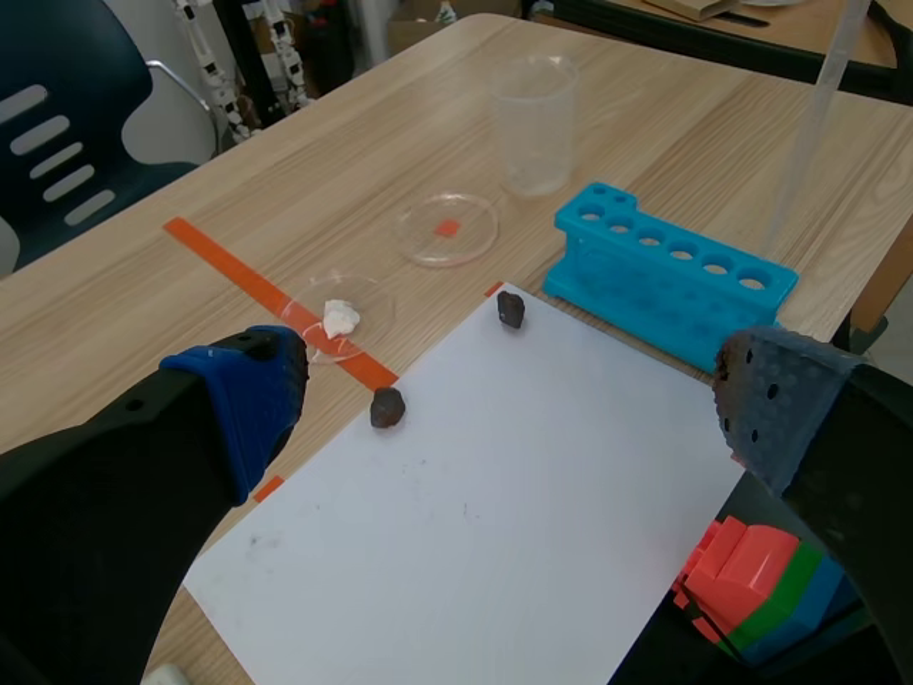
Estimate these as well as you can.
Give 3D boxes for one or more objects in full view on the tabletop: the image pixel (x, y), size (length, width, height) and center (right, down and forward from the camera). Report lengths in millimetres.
1. blue test tube rack: [681, 291]; [145, 85, 74]; [142, -46, 378] mm

